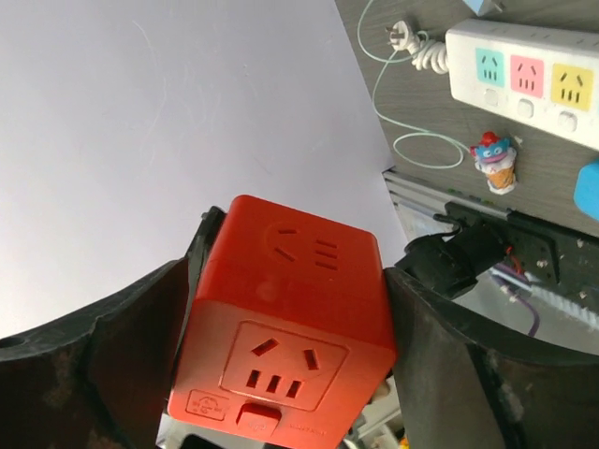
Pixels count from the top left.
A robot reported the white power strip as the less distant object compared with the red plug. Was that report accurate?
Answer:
no
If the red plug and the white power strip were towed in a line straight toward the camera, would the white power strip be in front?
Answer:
no
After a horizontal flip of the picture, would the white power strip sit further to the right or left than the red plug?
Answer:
left
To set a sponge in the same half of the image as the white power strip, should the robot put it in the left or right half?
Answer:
right
